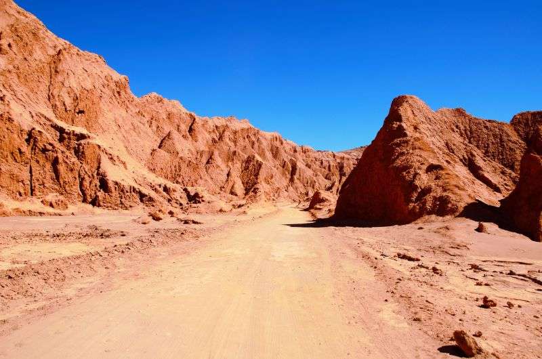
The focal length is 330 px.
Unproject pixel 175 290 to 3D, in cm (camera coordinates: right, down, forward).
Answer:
(-196, 228, 680)

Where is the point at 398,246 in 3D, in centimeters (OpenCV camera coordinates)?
(491, 259, 1277)

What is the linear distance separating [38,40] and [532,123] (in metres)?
46.0

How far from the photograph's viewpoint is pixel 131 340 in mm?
4543

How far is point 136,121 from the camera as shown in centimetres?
4528

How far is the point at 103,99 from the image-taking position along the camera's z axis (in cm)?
3884

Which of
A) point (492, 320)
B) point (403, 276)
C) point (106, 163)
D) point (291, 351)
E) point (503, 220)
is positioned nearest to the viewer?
point (291, 351)

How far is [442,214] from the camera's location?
57.4 ft

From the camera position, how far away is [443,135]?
2448 cm

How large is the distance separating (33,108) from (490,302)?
3567 cm

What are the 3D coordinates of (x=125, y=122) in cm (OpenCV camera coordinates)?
(-1839, -724, 4200)

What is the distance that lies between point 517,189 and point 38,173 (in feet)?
106

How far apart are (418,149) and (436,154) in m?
1.18

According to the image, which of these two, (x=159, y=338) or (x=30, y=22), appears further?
(x=30, y=22)

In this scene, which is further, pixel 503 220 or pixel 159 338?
pixel 503 220

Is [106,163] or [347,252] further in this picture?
[106,163]

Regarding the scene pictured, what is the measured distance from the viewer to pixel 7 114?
1037 inches

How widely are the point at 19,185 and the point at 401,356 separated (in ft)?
97.2

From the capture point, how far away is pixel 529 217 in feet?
46.5

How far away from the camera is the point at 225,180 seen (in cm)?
5622

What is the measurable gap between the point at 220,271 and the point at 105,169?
24990 millimetres

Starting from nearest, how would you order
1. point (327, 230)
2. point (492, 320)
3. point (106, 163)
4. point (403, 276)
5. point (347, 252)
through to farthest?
point (492, 320), point (403, 276), point (347, 252), point (327, 230), point (106, 163)

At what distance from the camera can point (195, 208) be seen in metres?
31.7
